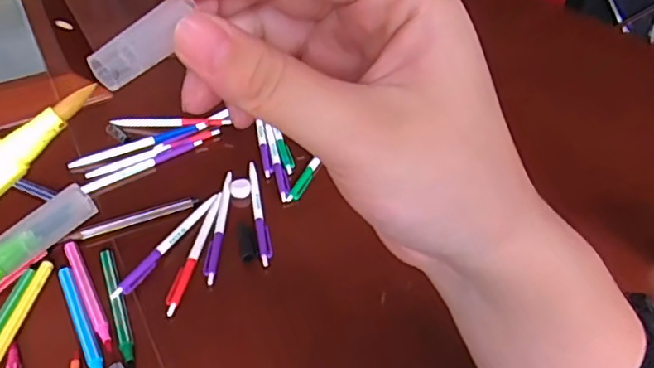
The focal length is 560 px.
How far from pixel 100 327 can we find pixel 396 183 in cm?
33.9

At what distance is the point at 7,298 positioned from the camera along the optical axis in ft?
1.44

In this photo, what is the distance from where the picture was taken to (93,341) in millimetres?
406

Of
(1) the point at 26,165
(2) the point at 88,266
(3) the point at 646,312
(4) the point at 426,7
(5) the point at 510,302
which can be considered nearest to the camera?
(1) the point at 26,165

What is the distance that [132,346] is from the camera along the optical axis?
40.3cm

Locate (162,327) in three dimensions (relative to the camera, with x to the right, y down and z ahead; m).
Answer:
(-0.123, 0.107, 0.420)

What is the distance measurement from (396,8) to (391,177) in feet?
0.15

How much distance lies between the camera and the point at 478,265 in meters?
0.17

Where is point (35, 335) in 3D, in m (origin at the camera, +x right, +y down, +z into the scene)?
(-0.215, 0.111, 0.413)

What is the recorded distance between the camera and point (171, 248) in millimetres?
474

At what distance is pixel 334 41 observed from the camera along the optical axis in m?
0.18

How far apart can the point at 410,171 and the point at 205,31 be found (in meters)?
0.06

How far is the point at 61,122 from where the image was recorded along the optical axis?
13.5 centimetres

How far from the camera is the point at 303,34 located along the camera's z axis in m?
0.19

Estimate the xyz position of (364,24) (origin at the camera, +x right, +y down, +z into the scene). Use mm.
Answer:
(11, -46, 162)

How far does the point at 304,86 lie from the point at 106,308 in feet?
1.13

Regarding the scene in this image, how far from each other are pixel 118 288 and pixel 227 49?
13.49 inches

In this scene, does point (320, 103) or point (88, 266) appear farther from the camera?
point (88, 266)

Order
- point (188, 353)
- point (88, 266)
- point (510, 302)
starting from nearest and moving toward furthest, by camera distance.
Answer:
point (510, 302) < point (188, 353) < point (88, 266)

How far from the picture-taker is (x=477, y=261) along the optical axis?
0.17 metres

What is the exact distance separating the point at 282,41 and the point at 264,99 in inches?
1.89

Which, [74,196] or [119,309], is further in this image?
[119,309]

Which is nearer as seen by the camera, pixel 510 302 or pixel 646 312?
pixel 510 302
